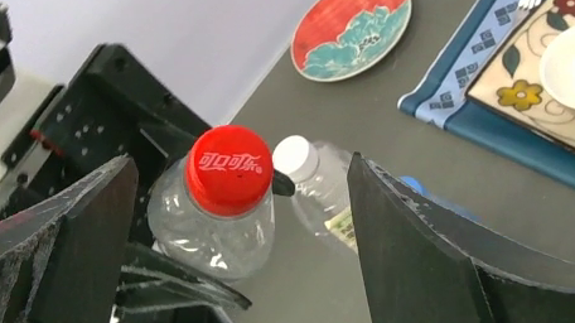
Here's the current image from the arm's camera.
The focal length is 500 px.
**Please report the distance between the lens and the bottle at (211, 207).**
~6.7 in

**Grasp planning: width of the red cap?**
~1.2 in

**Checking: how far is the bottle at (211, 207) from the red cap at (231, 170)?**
~0.6 in

